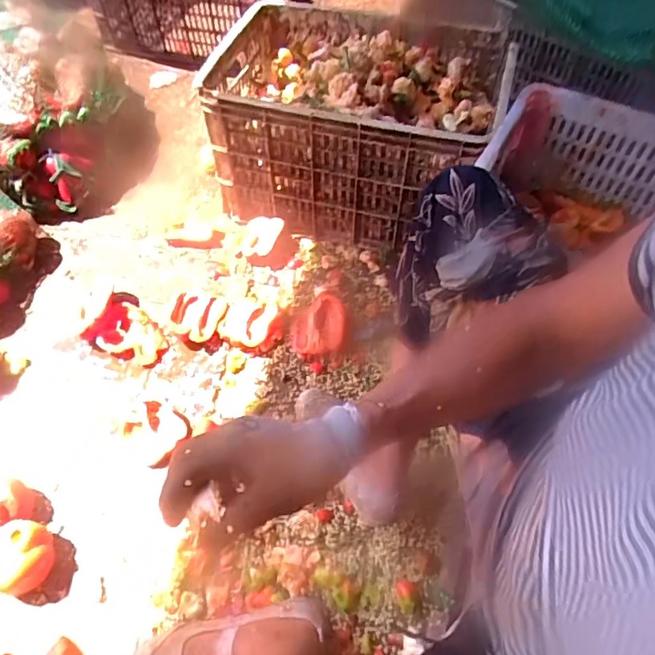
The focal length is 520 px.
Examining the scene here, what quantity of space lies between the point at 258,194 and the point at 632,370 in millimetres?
829

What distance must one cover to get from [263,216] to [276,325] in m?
0.254

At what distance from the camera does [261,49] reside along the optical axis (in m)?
1.129

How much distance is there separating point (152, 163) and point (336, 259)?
1.660 ft

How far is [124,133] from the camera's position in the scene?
1.161 metres

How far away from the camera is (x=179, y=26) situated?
147.4 centimetres

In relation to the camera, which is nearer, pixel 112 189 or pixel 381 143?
pixel 381 143

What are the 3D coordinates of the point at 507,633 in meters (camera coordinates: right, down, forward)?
(0.134, 0.228, 0.389)

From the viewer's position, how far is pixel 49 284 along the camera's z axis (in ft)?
3.279

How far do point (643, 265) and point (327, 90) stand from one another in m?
0.774

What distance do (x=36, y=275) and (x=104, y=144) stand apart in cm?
32.7

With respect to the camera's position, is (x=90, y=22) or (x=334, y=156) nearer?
(x=334, y=156)

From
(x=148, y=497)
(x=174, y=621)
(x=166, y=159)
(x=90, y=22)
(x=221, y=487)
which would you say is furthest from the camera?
(x=90, y=22)

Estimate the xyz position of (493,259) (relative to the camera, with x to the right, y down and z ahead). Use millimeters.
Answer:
(177, -73, 555)

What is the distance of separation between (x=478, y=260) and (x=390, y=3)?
1630 millimetres

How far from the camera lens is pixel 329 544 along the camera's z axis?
2.407 feet

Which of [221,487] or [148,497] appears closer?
[221,487]

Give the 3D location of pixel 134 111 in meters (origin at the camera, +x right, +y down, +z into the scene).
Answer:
(-0.456, -0.510, 1.215)

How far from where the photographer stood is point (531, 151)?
37.24 inches

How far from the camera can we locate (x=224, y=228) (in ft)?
3.584

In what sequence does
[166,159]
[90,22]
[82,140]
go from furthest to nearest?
[90,22] > [166,159] > [82,140]

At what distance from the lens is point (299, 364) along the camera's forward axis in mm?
918

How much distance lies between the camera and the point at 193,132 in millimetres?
1261
